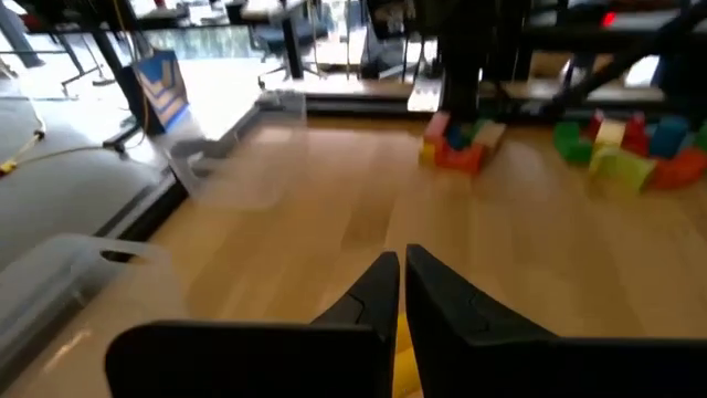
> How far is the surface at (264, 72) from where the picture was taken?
326.0 centimetres
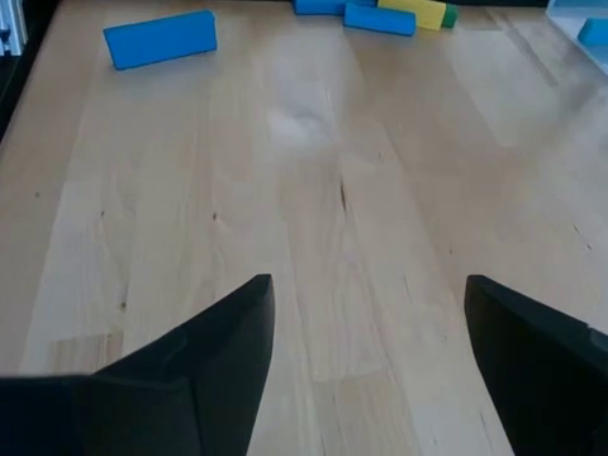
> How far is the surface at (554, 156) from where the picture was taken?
32.9 centimetres
